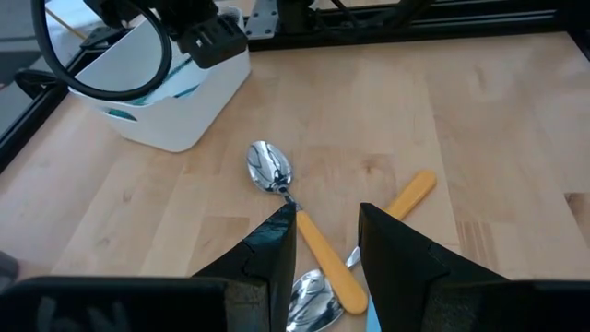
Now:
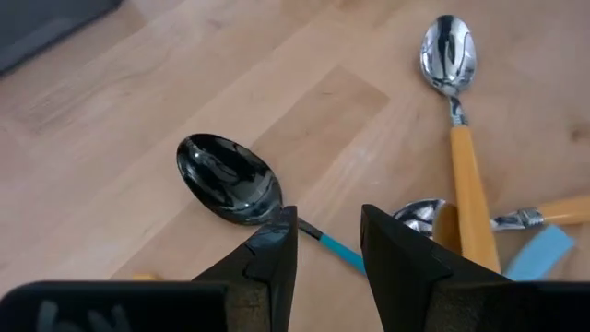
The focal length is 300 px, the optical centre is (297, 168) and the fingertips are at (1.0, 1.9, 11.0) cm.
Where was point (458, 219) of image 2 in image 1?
[326, 273]
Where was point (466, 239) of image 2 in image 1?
[334, 280]
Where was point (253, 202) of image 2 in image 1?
out of view
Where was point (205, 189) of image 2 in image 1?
out of view
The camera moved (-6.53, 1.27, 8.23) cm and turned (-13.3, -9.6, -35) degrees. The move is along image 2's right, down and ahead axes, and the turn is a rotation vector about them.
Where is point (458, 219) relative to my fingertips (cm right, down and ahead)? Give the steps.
Same point in image 1: (326, 273)
Lens distortion: small
With the camera's turn undone = (326, 273) rotated by (13.3, 9.6, 35) degrees = (329, 217)
Shift in x = 329 − 458 = -129 px
Pixels from centre = 329 − 297 = 32 px
Depth = (focal length × move right − pixels from centre × move ahead) ÷ shift = (300 × (-6.53) − 32 × 8.23) ÷ (-129) = (-1959 − 263.36) ÷ (-129) = -2222.36 ÷ (-129) = 17.2 cm
Right of the camera = (x − centre x) × depth ÷ focal length = (458 − 297) × 17.2 ÷ 300 = 9.2 cm
Down from the camera = (y − centre y) × depth ÷ focal length = (219 − 168) × 17.2 ÷ 300 = 2.9 cm
Offset = (right, down, depth) − fingertips = (9.2, 2.9, 17.2) − (1.0, 1.9, 11.0) = (8.2, 1.0, 6.2) cm
Is that point where the fingertips would close? no
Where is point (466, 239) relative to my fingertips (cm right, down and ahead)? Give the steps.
Same point in image 1: (334, 280)
Lens distortion: small
With the camera's turn undone = (334, 280) rotated by (13.3, 9.6, 35) degrees = (331, 226)
Shift in x = 331 − 466 = -135 px
Pixels from centre = 331 − 297 = 34 px
Depth = (focal length × move right − pixels from centre × move ahead) ÷ shift = (300 × (-6.53) − 34 × 8.23) ÷ (-135) = (-1959 − 279.82) ÷ (-135) = -2238.82 ÷ (-135) = 16.6 cm
Right of the camera ≈ 9.5 cm
Down from the camera ≈ 3.9 cm
Offset = (right, down, depth) − fingertips = (9.5, 3.9, 16.6) − (1.0, 1.9, 11.0) = (8.5, 2.0, 5.6) cm
Is that point where the fingertips would close? no
